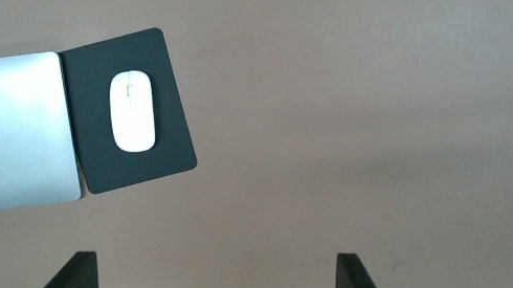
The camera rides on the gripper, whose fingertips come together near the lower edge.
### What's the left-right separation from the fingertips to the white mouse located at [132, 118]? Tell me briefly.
My estimate is 142 millimeters to the left.

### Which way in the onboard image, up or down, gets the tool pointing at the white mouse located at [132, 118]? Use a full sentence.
Go up to aim at the white mouse located at [132, 118].

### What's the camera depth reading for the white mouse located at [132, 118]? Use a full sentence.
The camera is 560 millimeters from the white mouse located at [132, 118].

